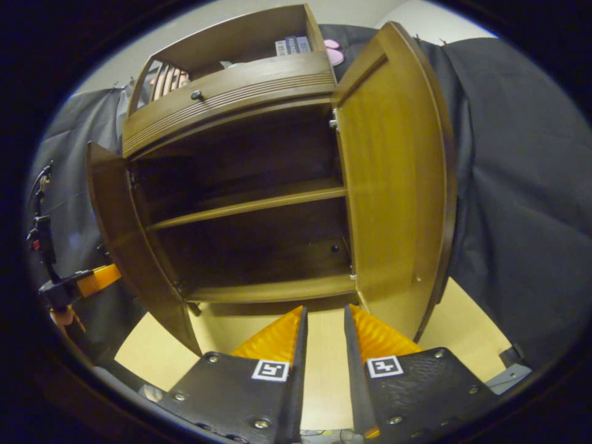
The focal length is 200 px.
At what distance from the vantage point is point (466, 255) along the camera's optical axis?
820mm

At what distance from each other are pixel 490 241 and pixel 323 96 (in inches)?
42.62

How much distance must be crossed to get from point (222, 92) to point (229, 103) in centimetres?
2.2

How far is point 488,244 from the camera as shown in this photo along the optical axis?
2.117ft

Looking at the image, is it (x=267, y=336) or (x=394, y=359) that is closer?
(x=394, y=359)

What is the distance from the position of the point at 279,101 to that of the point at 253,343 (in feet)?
0.722

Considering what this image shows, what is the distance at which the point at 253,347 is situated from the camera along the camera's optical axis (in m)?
0.085

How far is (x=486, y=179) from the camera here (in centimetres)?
61.0

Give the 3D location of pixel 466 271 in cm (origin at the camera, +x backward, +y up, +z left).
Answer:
(-81.0, -33.5, -99.7)

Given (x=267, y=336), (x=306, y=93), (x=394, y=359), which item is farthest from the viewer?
(x=306, y=93)

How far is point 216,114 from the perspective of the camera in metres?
0.159

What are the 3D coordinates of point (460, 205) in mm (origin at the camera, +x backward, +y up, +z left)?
(-814, 117, -910)

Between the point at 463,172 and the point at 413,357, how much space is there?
1.126 m

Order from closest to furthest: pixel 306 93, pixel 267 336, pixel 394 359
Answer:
pixel 394 359
pixel 267 336
pixel 306 93

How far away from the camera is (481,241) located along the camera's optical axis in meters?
0.693

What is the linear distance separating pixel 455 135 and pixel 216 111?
1108 millimetres

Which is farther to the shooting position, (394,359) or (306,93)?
(306,93)

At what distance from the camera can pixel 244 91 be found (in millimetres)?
154

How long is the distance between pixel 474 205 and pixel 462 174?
0.664 ft

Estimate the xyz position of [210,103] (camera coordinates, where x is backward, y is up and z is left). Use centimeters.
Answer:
(-15.6, 13.8, 9.3)

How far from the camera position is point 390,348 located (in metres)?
0.072

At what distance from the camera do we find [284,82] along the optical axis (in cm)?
15.2
